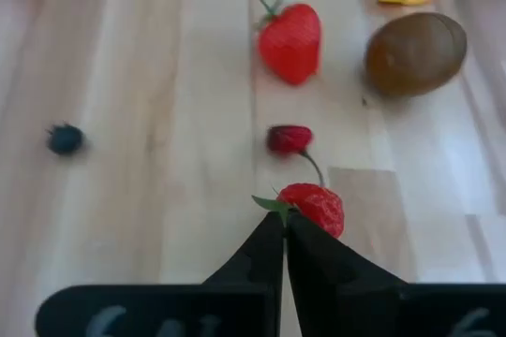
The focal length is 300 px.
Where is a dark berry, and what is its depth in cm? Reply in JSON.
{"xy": [65, 139], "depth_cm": 13.6}
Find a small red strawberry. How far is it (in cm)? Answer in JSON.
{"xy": [315, 208], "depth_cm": 13.1}
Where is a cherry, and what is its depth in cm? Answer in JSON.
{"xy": [288, 139], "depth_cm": 15.8}
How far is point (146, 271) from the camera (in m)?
0.133
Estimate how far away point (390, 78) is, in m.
0.185
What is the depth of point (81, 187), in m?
0.140
